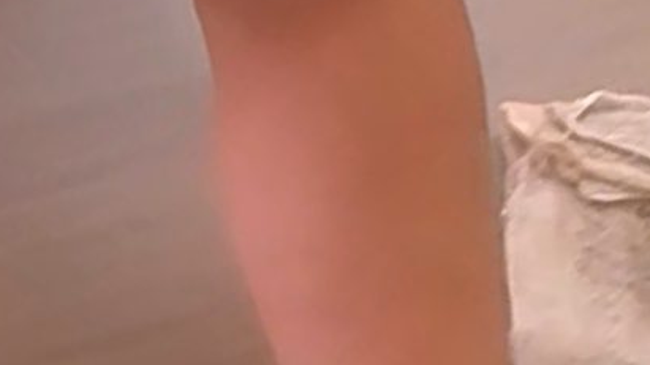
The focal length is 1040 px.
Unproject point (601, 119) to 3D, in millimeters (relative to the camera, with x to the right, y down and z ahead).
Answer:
(125, -29, 467)

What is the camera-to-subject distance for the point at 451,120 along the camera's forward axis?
31.6cm

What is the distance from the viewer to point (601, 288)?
0.426 metres

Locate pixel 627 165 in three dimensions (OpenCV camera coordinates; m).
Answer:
(0.131, -0.008, 0.446)

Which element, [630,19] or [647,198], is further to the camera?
[630,19]

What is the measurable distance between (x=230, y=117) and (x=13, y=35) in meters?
0.228

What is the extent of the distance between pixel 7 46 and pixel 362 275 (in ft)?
0.941

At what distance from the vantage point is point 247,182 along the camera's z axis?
335mm

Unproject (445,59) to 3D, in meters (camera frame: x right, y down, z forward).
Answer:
(0.037, -0.038, 0.315)

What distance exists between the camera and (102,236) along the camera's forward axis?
456 millimetres

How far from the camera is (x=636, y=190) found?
0.440 m

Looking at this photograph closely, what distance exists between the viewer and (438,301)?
0.999ft

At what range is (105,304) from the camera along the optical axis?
440 mm

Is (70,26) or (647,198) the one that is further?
(70,26)

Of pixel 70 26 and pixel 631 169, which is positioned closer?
pixel 631 169

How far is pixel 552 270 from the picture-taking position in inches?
16.68

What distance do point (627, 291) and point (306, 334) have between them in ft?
0.545

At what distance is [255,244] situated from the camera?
0.335 metres

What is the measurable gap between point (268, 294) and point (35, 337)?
0.144 meters

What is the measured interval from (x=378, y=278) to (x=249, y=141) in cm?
6.4

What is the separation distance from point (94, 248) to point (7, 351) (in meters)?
0.056
